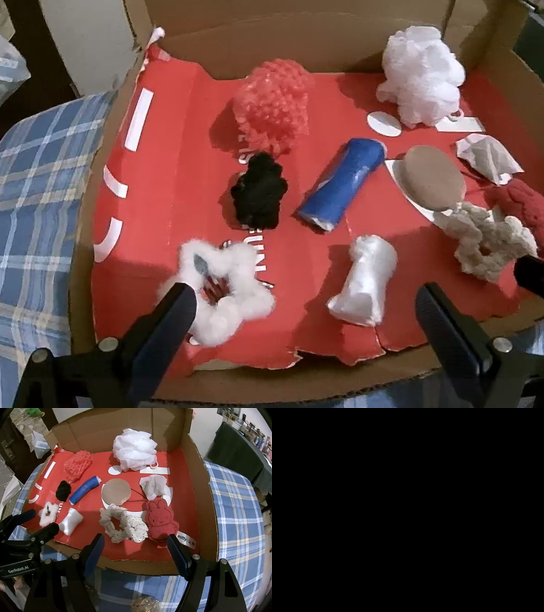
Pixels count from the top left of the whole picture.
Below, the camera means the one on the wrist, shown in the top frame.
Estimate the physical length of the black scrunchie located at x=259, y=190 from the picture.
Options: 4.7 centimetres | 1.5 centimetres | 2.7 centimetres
4.7 centimetres
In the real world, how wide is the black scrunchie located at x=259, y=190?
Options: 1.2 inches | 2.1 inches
1.2 inches
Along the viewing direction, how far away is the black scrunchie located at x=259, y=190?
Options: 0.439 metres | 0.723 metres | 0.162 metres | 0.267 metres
0.162 metres
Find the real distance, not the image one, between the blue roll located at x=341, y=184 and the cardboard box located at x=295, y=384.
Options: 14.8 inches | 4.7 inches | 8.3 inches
4.7 inches
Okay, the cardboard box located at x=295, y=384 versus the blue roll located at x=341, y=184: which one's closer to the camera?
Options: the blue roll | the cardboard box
the cardboard box
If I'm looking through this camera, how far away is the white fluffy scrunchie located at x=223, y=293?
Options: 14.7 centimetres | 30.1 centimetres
14.7 centimetres
